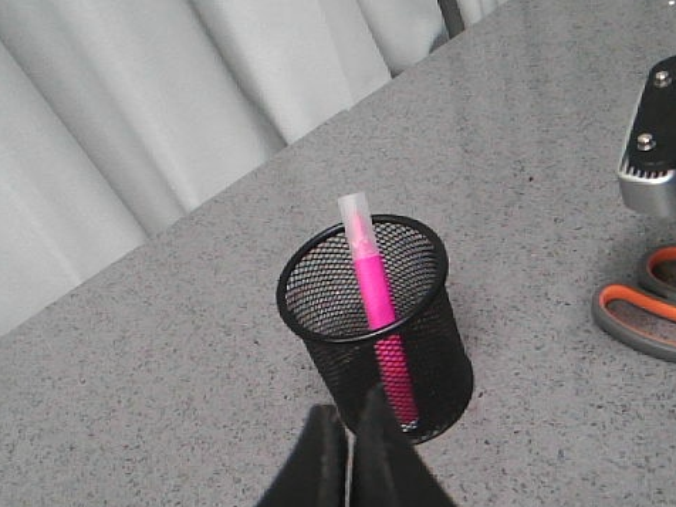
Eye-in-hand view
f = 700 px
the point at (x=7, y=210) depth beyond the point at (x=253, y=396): 7.4 centimeters
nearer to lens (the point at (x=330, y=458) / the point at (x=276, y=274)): the point at (x=330, y=458)
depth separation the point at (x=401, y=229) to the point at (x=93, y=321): 17.3 centimeters
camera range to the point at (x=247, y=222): 57.9 centimeters
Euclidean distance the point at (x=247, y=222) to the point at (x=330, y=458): 49.5 centimeters
